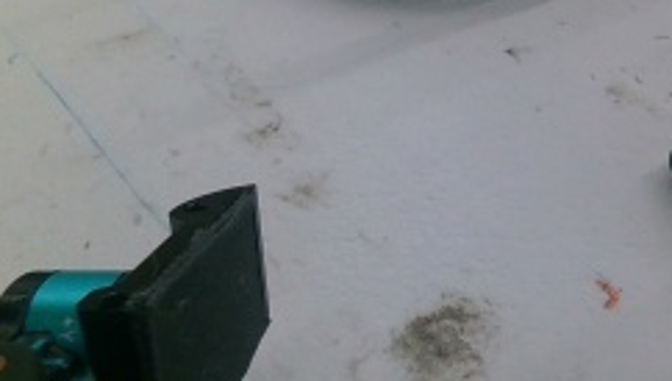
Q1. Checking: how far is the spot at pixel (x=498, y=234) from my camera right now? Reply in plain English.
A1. Depth: 196 mm.

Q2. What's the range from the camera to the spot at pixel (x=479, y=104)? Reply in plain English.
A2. Roughly 249 mm from the viewpoint.

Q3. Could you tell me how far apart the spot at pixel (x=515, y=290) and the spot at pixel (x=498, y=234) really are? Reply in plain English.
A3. Around 23 mm, point to point.

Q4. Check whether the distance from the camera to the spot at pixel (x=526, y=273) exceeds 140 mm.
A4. yes

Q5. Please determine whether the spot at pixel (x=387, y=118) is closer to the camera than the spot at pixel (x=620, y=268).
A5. no

